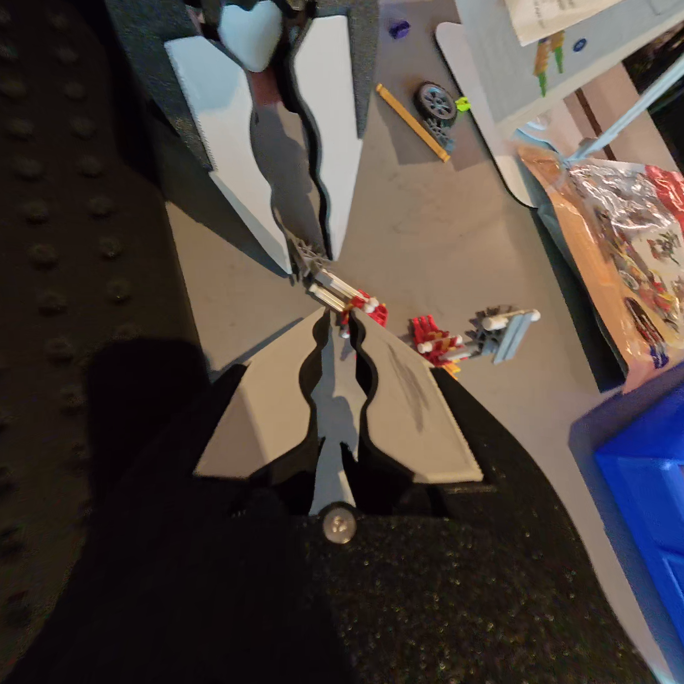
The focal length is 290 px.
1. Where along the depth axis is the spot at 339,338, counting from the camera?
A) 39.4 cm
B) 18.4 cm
B)
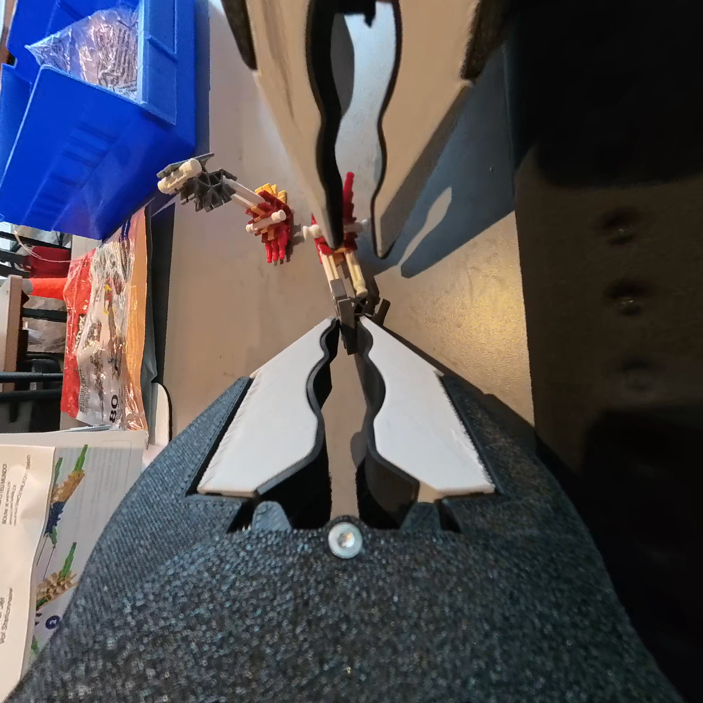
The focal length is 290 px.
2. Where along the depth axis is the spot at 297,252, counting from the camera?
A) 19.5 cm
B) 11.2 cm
A)
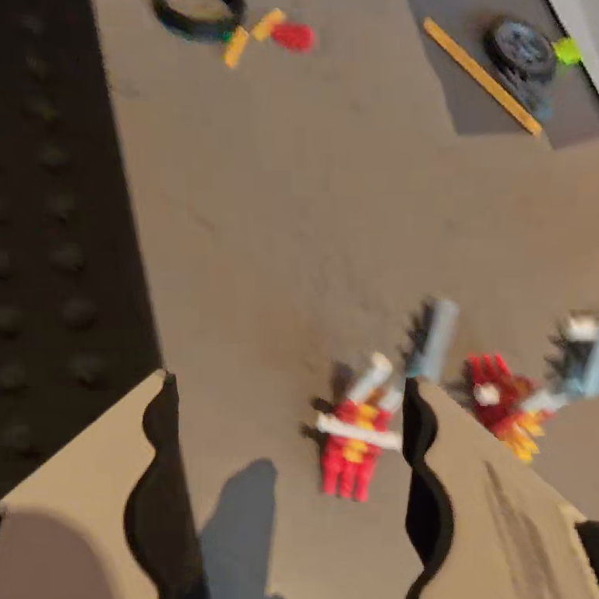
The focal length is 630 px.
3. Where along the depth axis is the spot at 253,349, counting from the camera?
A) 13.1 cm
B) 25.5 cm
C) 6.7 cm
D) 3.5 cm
B)
